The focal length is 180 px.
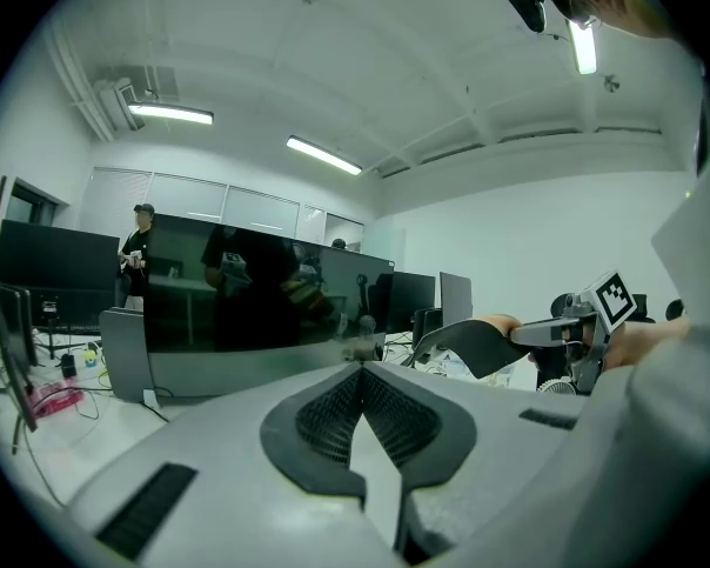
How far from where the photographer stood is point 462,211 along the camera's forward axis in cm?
242.1

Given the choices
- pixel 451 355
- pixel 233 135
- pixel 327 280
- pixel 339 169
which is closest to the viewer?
pixel 327 280

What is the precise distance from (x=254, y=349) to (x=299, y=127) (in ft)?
11.918

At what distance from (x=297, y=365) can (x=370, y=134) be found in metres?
3.293

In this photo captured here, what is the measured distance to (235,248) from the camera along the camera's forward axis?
0.980ft

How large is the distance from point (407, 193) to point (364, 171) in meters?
1.055

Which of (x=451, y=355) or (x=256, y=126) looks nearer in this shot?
(x=451, y=355)

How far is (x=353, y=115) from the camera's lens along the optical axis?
2075mm

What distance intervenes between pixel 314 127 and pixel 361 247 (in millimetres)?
2493

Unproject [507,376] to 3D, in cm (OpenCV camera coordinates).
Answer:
(55.6, 35.0, 49.2)

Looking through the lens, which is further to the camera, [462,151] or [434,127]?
[462,151]

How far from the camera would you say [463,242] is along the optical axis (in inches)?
94.51

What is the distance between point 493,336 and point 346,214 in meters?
3.541

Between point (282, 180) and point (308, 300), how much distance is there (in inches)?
120.03

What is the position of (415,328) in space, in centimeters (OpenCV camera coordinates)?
(33.5, 25.1, 94.5)

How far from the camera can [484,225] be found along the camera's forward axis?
216.0cm

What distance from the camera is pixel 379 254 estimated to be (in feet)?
11.136

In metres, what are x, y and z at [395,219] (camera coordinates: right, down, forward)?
(0.834, -1.330, 3.453)

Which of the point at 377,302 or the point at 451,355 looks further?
the point at 451,355

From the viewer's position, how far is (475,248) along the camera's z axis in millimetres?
2266

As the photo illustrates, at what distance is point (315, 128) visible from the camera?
2449mm

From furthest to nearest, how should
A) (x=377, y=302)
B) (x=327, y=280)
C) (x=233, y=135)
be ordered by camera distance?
(x=233, y=135), (x=377, y=302), (x=327, y=280)

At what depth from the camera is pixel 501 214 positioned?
196.9cm
